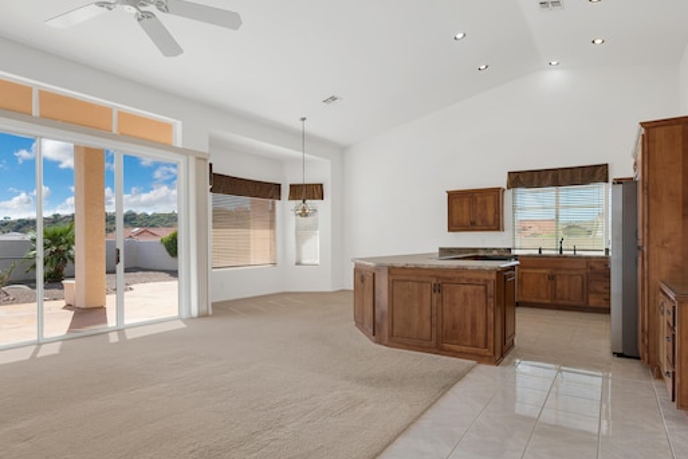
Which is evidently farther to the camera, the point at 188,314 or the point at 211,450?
the point at 188,314

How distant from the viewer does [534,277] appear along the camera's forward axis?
6.81 m

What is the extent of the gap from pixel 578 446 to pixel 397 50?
5027mm

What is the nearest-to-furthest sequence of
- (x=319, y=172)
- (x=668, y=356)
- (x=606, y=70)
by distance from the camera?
(x=668, y=356), (x=606, y=70), (x=319, y=172)

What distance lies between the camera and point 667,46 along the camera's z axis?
5987 mm

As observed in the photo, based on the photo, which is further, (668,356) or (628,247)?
(628,247)

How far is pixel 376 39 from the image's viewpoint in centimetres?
537

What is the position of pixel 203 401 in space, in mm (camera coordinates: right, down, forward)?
(-1006, 1233, 2942)

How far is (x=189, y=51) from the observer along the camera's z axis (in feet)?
16.2

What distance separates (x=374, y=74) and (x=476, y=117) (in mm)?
2614

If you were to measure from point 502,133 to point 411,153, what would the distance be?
1807 mm

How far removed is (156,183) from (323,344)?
3.35 meters

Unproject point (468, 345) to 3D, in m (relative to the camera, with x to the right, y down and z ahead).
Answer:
(1.17, 1.09, 3.87)

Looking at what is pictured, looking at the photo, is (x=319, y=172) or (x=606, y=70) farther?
(x=319, y=172)

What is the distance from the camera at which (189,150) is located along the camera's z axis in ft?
19.9

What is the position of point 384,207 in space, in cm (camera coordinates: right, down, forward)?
(86, -47, 898)

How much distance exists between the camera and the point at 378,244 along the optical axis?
903 centimetres

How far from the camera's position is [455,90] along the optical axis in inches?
298

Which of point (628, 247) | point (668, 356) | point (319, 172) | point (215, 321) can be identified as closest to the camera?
point (668, 356)

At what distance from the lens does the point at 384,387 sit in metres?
3.24

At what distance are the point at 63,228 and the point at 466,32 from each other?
5.58 meters

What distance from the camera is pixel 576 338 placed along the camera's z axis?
189 inches

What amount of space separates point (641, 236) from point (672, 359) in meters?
1.40
